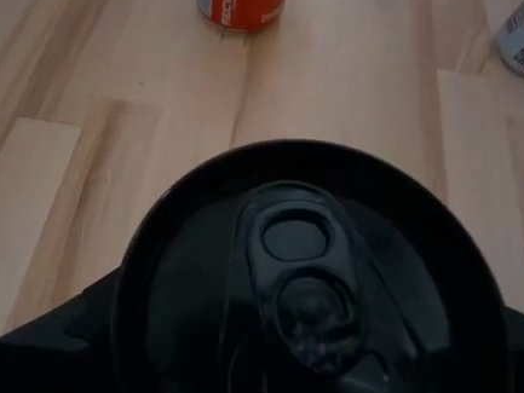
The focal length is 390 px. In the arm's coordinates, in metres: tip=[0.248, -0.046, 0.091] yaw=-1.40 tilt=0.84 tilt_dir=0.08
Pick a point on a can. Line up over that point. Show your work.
Can: pixel (307, 277)
Spot straight below the gripper: (267, 265)
Gap right in the picture ≈ 0.001 m
Gap up in the picture ≈ -0.013 m
Picture right, in the arm's axes = (cos(yaw), sin(yaw)) = (cos(-1.40), sin(-1.40)) = (0.170, -0.985)
Picture up, in the arm's axes = (-sin(yaw), cos(yaw)) = (0.985, 0.170)
Move = gap right × picture right + gap up × picture up = 0.001 × (0.170, -0.985) + (-0.013) × (0.985, 0.170) = (-0.013, -0.003) m
Target = tip + move = (0.248, -0.046) + (-0.013, -0.003) = (0.235, -0.049) m
Length of the move = √((-0.013)² + (-0.003)²) = 0.013 m
Lined up before moving (within 0.02 m)? 0.013 < 0.02, so yes
